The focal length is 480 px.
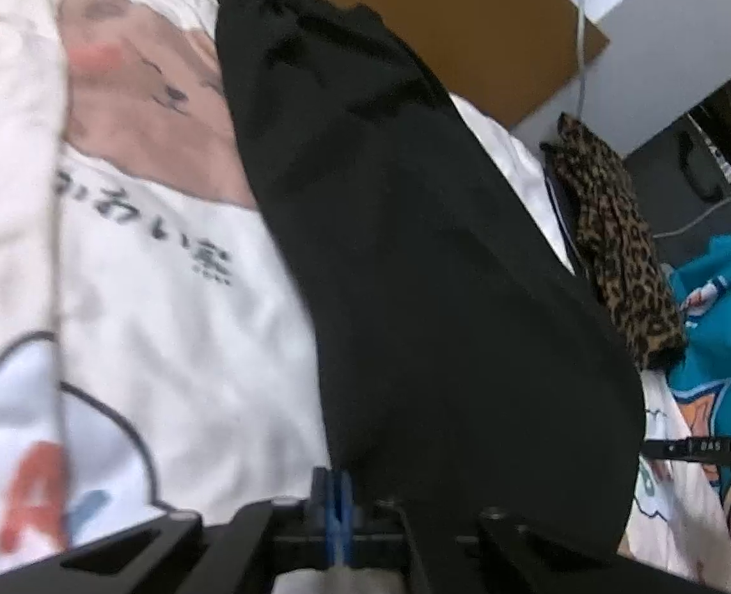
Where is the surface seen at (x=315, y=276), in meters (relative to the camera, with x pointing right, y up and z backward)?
(-0.025, 0.010, -0.239)

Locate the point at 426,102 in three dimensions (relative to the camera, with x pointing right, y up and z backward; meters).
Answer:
(0.059, 0.183, -0.413)

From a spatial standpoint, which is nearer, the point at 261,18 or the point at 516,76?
the point at 261,18

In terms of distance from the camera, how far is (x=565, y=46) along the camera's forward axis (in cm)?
52.3

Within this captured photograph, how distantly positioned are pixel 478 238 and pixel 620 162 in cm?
45.9

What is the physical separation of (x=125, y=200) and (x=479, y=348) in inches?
8.71

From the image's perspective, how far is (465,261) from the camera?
329mm

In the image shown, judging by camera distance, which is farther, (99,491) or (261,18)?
(261,18)

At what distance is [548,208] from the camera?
1.745ft

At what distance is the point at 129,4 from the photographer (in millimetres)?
294

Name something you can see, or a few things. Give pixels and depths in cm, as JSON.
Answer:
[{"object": "black shorts", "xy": [432, 274], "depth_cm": 29.8}, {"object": "white printed bed sheet", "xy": [182, 313], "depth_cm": 19.2}]

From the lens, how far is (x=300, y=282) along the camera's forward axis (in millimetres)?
237

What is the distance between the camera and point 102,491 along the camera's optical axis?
13.5 centimetres

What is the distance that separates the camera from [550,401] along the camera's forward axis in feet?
1.027

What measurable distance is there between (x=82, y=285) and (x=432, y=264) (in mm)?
208

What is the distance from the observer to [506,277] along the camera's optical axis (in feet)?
1.135

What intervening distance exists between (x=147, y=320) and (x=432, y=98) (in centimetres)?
34.7

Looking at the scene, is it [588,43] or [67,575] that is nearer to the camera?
[67,575]
